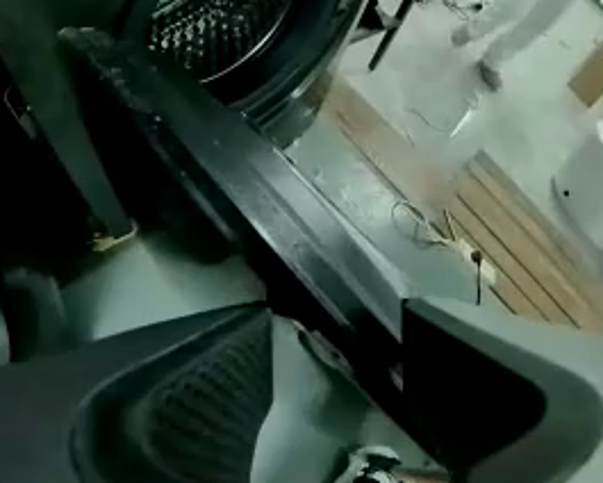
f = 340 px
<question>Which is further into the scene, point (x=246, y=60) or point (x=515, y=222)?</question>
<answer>Point (x=515, y=222).</answer>
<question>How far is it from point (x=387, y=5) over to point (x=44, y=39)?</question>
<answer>216.1 centimeters.</answer>
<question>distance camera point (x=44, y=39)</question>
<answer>24.0 centimeters.</answer>
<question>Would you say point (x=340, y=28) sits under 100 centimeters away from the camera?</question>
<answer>Yes.</answer>
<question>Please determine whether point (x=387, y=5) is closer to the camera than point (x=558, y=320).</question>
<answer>No.</answer>
